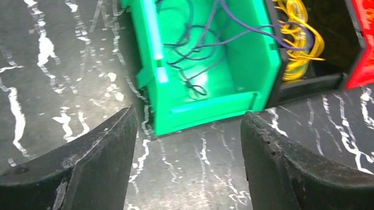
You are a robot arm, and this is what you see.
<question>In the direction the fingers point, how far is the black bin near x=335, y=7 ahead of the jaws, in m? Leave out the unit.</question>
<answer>0.207</answer>
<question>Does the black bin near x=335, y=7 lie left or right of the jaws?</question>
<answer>right</answer>
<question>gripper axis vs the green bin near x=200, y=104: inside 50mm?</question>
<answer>nope</answer>
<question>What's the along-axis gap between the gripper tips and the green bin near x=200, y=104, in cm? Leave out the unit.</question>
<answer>7.9</answer>
